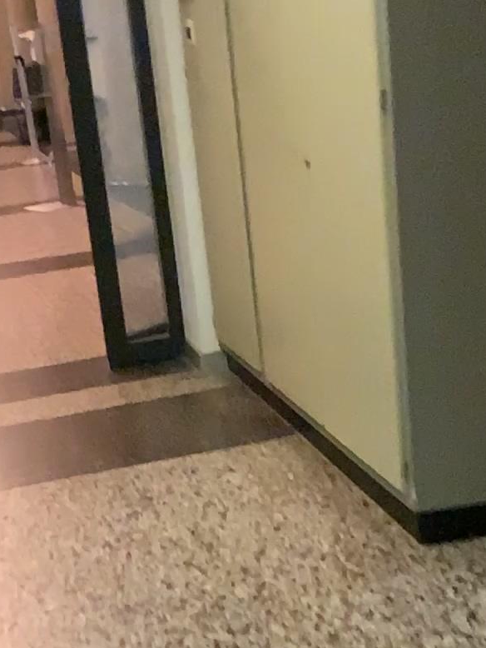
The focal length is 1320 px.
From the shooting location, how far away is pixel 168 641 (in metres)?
3.10

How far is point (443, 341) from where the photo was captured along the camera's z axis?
333 cm

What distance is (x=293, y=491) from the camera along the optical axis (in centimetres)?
399

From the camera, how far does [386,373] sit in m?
3.40

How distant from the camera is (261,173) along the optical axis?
4263 mm

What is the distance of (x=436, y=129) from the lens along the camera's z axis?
3.21 m

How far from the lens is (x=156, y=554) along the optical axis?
3615mm

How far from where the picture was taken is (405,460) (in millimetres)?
3394
